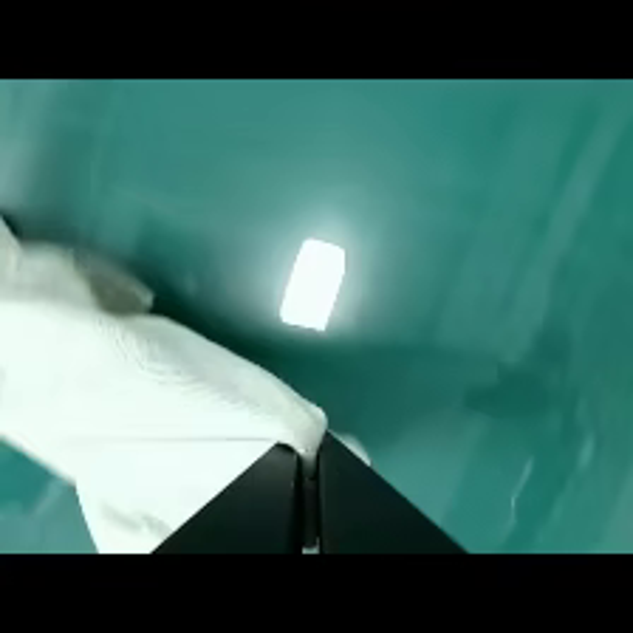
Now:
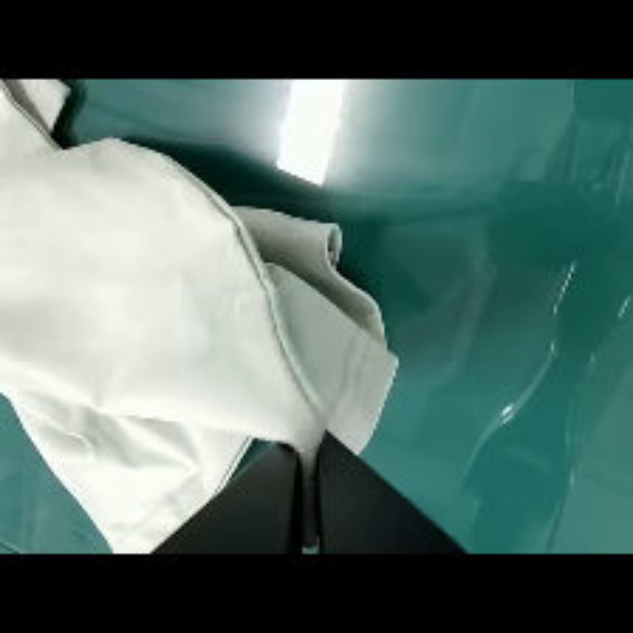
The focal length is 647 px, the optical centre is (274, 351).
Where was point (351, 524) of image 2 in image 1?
on the gripper
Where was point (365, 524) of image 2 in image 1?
on the gripper
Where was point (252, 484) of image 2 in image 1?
on the gripper
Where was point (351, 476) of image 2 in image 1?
on the gripper
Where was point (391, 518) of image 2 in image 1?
on the gripper
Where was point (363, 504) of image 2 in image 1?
on the gripper
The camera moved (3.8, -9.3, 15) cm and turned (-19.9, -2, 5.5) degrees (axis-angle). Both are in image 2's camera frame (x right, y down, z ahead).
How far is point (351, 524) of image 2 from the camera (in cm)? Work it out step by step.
In image 1: it moves with the camera, so can't triangulate
Estimated depth ≈ 11.6 cm
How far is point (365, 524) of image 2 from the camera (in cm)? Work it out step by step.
In image 1: it moves with the camera, so can't triangulate
Estimated depth ≈ 11.5 cm
